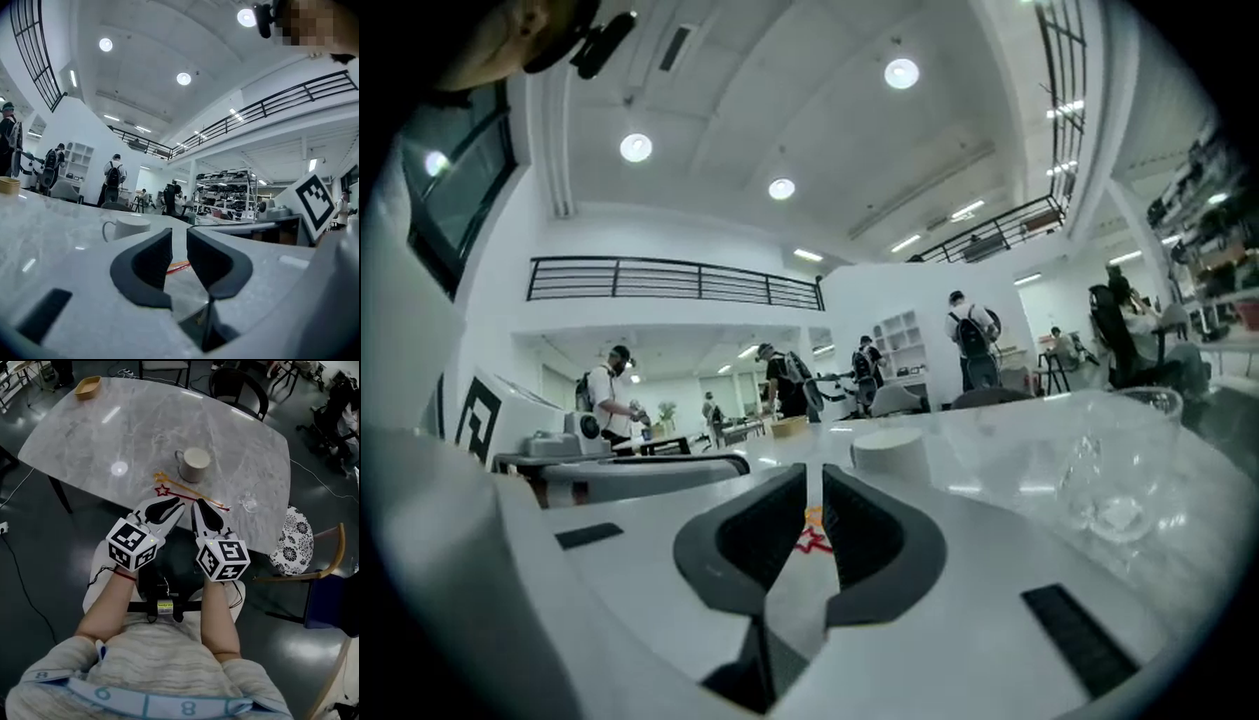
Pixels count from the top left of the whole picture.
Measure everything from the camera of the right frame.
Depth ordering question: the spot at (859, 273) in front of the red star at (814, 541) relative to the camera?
No.

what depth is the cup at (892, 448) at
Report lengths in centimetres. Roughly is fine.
Depth: 20cm.

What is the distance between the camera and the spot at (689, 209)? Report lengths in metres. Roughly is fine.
Roughly 3.63m from the viewpoint.

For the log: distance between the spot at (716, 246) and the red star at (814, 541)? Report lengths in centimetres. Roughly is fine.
Best guess: 506cm.

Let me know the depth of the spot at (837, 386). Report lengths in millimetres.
It's roughly 3833mm from the lens.

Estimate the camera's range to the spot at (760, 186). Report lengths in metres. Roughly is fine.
It's about 3.87m away.

